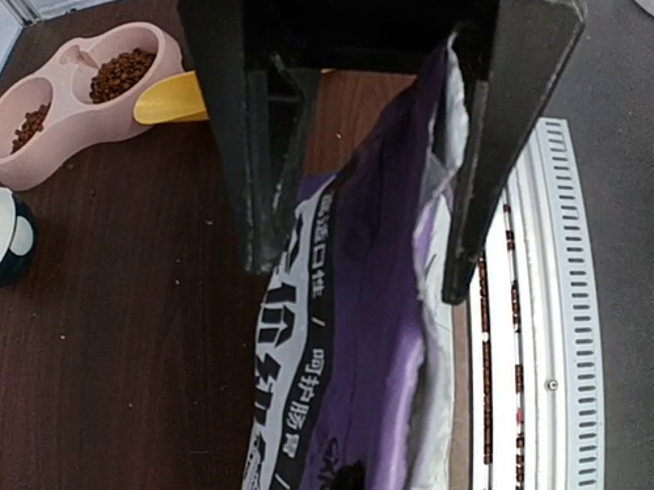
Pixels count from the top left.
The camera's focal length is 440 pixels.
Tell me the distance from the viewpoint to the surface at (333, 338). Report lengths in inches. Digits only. 4.8
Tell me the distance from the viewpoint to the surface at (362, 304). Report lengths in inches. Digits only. 4.2
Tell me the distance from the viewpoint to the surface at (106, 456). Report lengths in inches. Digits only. 14.5
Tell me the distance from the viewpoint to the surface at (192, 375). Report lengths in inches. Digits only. 15.2
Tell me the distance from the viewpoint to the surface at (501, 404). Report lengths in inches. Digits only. 13.6
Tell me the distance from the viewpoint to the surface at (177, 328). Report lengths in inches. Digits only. 15.8
